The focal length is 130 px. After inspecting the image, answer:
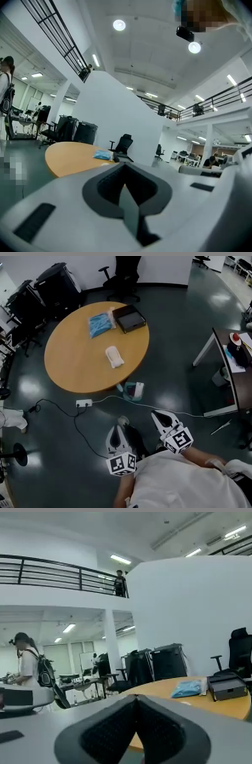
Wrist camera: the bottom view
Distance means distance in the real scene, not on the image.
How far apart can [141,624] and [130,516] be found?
4.209 metres

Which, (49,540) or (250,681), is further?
(49,540)

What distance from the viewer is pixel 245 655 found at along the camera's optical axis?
1.356 metres

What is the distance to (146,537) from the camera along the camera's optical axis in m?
4.784

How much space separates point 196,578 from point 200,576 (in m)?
0.103

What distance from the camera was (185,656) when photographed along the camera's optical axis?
2556mm

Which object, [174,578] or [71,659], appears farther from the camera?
[71,659]

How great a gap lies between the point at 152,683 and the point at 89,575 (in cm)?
326.3

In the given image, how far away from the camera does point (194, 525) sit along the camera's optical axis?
3889 mm

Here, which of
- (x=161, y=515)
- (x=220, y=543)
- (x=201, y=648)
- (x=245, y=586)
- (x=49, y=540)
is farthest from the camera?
(x=220, y=543)

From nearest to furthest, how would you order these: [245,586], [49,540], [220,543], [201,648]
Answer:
[245,586], [201,648], [49,540], [220,543]

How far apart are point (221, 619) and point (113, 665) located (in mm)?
2580

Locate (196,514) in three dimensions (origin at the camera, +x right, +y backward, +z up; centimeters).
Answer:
(273.7, -346.1, 504.6)

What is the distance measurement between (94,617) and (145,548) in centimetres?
403.2

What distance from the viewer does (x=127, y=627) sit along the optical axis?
6.148m

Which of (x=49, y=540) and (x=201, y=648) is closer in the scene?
(x=201, y=648)

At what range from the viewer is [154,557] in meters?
5.358

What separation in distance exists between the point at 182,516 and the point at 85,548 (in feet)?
13.506

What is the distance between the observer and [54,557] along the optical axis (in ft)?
9.479

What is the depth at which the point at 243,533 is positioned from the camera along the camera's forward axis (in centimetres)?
353.0

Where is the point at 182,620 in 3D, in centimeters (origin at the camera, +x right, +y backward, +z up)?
(121.4, -257.8, 37.1)

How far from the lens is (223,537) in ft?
13.354

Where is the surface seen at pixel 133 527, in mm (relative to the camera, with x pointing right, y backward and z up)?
(184, -4236, 4504)
